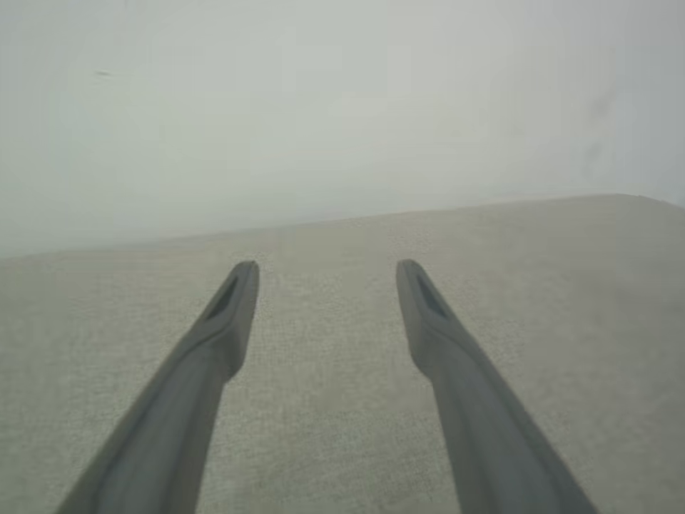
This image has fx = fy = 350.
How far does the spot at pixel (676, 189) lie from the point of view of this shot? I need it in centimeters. Approx. 83.3 cm
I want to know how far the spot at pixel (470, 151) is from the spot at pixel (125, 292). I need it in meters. Approx. 0.571 m
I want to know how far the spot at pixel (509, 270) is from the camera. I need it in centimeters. Approx. 33.0 cm
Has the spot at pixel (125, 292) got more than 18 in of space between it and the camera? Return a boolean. False
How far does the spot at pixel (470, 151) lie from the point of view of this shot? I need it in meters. Approx. 0.620 m
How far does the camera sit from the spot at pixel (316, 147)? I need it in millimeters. Approx. 541 mm
